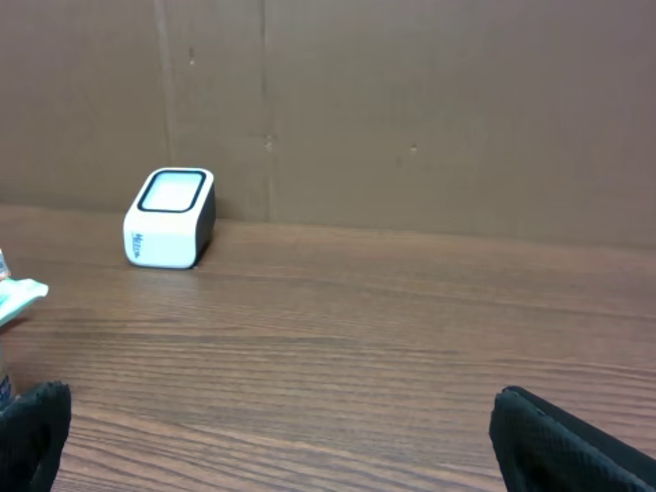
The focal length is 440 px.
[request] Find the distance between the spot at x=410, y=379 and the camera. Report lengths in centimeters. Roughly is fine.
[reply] 36 cm
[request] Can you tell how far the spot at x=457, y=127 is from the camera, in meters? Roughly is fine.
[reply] 0.56 m
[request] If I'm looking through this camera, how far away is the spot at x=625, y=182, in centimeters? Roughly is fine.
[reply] 57 cm
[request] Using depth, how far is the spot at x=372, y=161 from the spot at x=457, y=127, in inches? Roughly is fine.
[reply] 4 in
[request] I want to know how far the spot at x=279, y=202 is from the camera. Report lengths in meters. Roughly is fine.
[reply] 0.64 m
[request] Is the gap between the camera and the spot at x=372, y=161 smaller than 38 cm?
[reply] no
